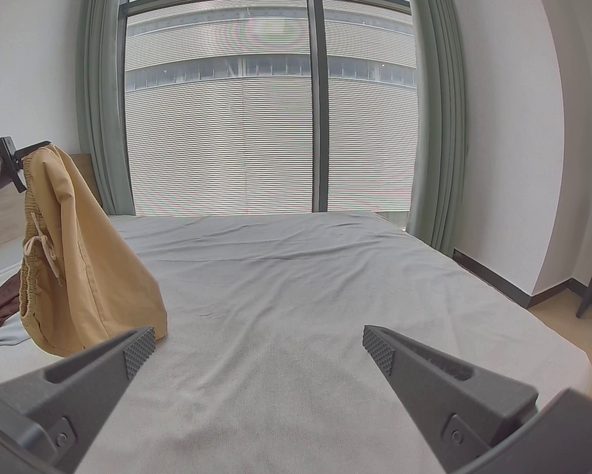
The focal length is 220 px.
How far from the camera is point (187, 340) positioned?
17.45 inches

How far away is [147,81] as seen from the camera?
3.760 ft

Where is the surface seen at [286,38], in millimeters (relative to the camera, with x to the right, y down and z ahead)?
(-11, -1371, 1228)

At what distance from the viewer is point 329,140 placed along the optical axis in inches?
55.65

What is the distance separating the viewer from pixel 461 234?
1.560 m

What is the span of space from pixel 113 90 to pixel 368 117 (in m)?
1.752

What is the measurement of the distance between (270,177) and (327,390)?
4.553ft

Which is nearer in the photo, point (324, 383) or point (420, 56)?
point (324, 383)

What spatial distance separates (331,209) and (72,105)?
6.587 feet

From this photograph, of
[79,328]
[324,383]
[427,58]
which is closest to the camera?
[79,328]

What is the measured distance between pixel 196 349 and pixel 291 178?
133.4 centimetres

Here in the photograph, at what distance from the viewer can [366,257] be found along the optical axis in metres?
0.867

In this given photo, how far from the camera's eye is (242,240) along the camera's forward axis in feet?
3.302

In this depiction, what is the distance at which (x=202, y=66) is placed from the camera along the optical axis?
1193 millimetres

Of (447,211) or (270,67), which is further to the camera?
(447,211)

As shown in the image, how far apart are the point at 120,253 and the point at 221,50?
5.099ft

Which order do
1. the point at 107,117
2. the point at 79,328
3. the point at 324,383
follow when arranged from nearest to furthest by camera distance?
1. the point at 79,328
2. the point at 324,383
3. the point at 107,117

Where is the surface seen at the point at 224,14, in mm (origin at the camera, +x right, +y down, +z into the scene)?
(-445, -1565, 1081)

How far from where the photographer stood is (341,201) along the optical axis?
1.561m

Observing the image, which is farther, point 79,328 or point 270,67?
point 270,67

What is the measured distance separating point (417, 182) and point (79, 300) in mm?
1777

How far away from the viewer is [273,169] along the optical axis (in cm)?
152.5

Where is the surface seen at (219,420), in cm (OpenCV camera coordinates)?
(-10.9, 29.6, 29.0)
